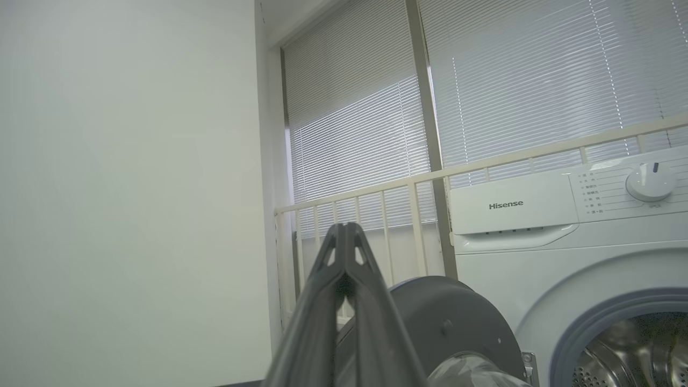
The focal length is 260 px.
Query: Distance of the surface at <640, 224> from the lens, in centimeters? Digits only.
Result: 37.5
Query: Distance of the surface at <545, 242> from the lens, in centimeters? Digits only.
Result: 44.4
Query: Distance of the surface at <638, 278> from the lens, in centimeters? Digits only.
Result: 37.2
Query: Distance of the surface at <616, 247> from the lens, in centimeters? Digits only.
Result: 38.9
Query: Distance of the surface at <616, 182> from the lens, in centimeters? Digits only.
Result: 39.8
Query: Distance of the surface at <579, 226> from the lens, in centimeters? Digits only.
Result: 41.9
